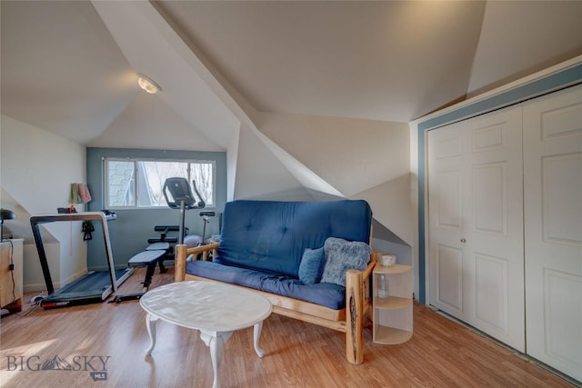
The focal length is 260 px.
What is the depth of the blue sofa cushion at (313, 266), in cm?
223.2
